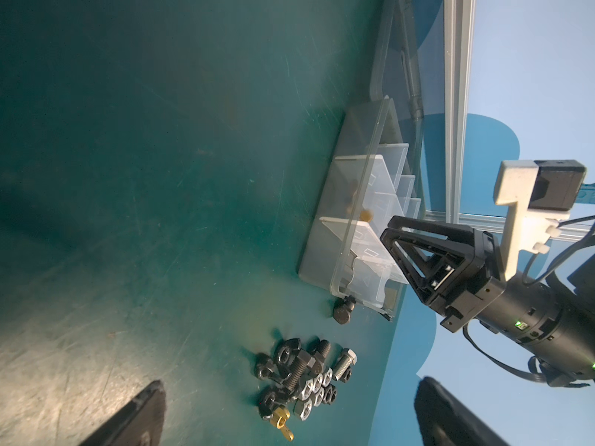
Measured along the approach axis, the fingertips are short of the screw at x=347, y=359 by 20.3 cm.
Taken left-right from the claw, the screw at x=347, y=359 is located 8.6 cm to the right.
